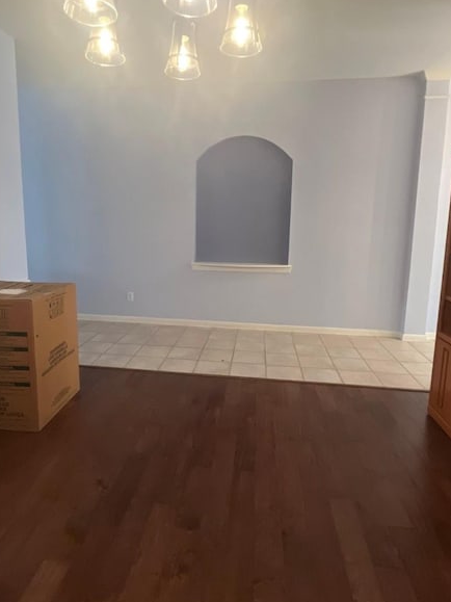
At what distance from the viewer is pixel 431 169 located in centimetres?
388

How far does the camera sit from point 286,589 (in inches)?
57.6

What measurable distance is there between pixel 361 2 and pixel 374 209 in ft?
6.99

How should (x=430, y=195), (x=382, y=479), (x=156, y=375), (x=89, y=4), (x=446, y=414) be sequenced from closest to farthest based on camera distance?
1. (x=89, y=4)
2. (x=382, y=479)
3. (x=446, y=414)
4. (x=156, y=375)
5. (x=430, y=195)

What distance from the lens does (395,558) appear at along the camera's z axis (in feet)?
5.29

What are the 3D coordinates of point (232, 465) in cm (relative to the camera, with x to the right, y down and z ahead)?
(3, 88, 211)

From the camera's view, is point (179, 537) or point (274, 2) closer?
point (179, 537)

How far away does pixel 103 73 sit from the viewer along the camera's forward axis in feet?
11.4

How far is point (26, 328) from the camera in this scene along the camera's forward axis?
2188 millimetres

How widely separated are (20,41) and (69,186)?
1.65m

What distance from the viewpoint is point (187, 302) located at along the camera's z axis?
14.8ft

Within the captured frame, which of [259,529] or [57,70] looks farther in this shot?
[57,70]

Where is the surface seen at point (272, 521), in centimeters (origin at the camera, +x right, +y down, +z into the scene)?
(20, 96, 176)

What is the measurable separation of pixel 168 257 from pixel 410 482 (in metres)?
3.22

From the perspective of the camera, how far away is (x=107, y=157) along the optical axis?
417cm

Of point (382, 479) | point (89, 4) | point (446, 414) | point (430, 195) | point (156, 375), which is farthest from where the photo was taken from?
point (430, 195)

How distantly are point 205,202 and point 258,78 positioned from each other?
1443mm

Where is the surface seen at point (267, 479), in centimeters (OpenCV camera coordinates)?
(21, 90, 201)

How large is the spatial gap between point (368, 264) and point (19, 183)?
143 inches

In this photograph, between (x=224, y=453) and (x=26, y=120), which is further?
(x=26, y=120)

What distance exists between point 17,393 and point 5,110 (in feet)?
7.37

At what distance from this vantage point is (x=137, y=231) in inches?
172

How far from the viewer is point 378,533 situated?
173cm
